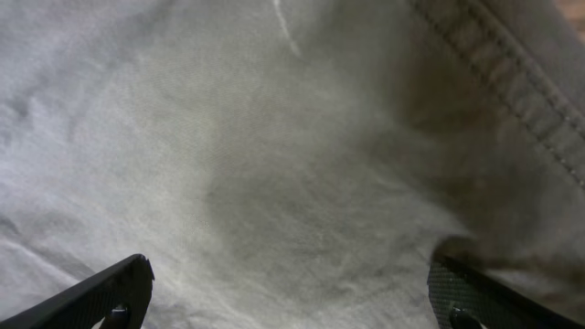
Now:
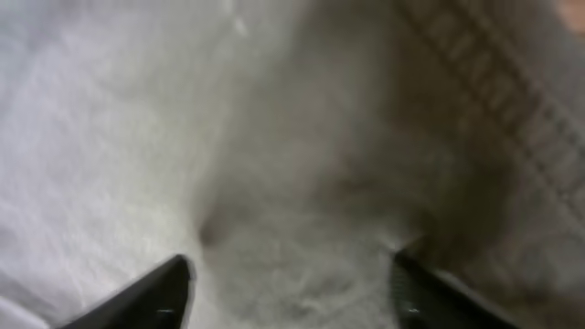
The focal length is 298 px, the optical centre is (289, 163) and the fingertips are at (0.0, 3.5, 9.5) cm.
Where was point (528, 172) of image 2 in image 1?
[557, 173]
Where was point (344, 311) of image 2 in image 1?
[379, 293]
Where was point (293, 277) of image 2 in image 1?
[334, 262]
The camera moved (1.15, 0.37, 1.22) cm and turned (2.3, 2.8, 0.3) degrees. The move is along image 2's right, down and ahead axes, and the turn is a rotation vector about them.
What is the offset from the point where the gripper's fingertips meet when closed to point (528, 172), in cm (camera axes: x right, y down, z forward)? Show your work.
Match in image 1: (557, 173)
Lens distortion: small
Without the rotation = (557, 173) rotated by (-2.3, -2.8, -0.3) degrees = (532, 183)
Shift in y = 183 - 172 = 11 px
Pixels from centre = 183 - 163 = 20 px
Depth = (focal length × move down - pixels from centre × move ahead) / shift = (298 × 0.37 - 20 × 1.22) / 11 = (110.26 - 24.4) / 11 = 85.86 / 11 = 7.8 cm
Right of the camera = (x - centre x) × depth / focal length = (528 - 289) × 7.8 / 298 = 6.3 cm
Down from the camera = (y - centre y) × depth / focal length = (172 - 163) × 7.8 / 298 = 0.2 cm
Offset = (right, down, depth) - fingertips = (6.3, 0.2, 7.8) - (0.0, 3.5, 9.5) = (6.3, -3.3, -1.7) cm
Is that point where the fingertips would close? no
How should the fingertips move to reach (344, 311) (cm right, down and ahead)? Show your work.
Match in image 1: (379, 293)
Lens distortion: small
Without the rotation = (379, 293) rotated by (-2.3, -2.8, -0.3) degrees = (366, 305)
Shift in x = 366 - 344 = 22 px
Pixels from centre = 366 - 289 = 77 px
Depth = (focal length × move right - pixels from centre × move ahead) / shift = (298 × 1.15 - 77 × 1.22) / 22 = (342.7 - 93.94) / 22 = 248.76 / 22 = 11.3 cm
Right of the camera = (x - centre x) × depth / focal length = (344 - 289) × 11.3 / 298 = 2.1 cm
Down from the camera = (y - centre y) × depth / focal length = (311 - 163) × 11.3 / 298 = 5.6 cm
Offset = (right, down, depth) - fingertips = (2.1, 5.6, 11.3) - (0.0, 3.5, 9.5) = (2.1, 2.1, 1.8) cm
Is that point where the fingertips would close? no
